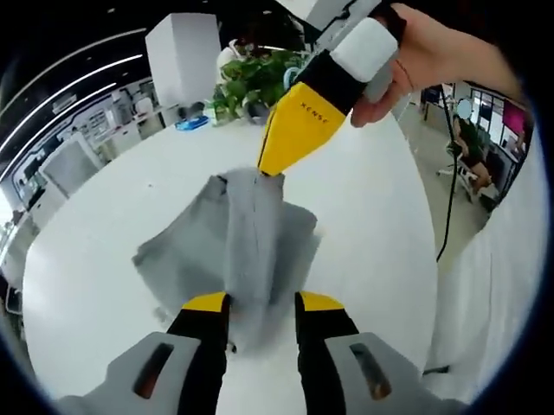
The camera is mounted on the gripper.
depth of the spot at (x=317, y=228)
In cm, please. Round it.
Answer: 25 centimeters.
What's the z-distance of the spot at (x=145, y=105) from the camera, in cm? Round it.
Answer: 219 centimeters.
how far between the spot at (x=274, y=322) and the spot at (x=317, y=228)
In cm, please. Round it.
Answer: 14 centimeters.
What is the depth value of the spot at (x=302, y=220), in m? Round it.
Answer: 0.23 meters.
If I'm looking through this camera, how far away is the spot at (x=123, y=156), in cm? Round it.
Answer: 65 centimeters.
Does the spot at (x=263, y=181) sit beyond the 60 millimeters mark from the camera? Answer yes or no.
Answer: Yes.
